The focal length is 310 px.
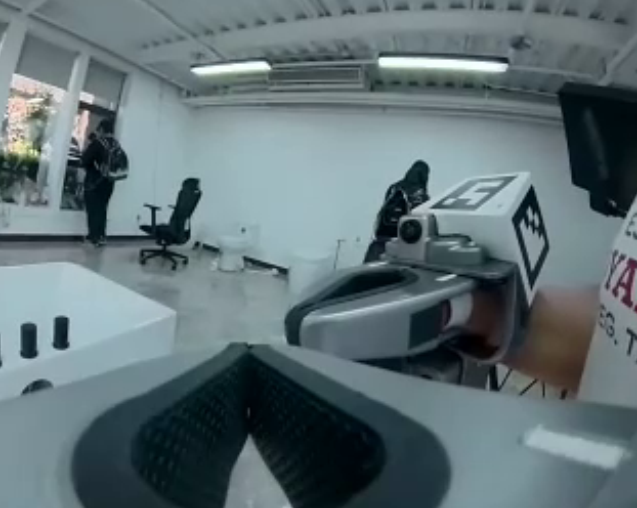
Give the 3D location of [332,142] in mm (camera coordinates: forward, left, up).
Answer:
(4218, -241, 1559)

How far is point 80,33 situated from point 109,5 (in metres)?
0.716

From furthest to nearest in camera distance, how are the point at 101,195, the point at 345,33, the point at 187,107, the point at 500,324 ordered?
1. the point at 187,107
2. the point at 101,195
3. the point at 345,33
4. the point at 500,324

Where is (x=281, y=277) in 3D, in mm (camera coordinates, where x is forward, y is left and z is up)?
(4420, 514, -341)

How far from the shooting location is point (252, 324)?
8.923 ft

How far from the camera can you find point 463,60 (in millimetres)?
2396

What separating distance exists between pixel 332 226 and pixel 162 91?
3.527 metres

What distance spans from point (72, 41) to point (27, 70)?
0.749m

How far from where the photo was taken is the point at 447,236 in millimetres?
218

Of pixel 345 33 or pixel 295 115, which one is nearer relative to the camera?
pixel 345 33

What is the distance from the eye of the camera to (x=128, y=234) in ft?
13.909

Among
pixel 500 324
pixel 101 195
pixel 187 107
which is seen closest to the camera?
pixel 500 324

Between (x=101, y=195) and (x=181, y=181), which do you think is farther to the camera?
(x=181, y=181)

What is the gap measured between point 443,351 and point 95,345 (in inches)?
36.80

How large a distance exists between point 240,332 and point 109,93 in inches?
151.30

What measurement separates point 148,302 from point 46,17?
3.749 meters

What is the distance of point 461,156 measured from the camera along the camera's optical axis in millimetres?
3804

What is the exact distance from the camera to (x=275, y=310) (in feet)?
10.454

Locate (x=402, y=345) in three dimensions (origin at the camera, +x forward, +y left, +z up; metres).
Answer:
(0.170, -0.045, -0.049)

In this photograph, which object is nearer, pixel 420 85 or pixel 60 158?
pixel 60 158

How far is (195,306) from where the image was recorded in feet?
9.043

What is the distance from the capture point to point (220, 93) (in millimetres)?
4435

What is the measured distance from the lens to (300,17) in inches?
99.80
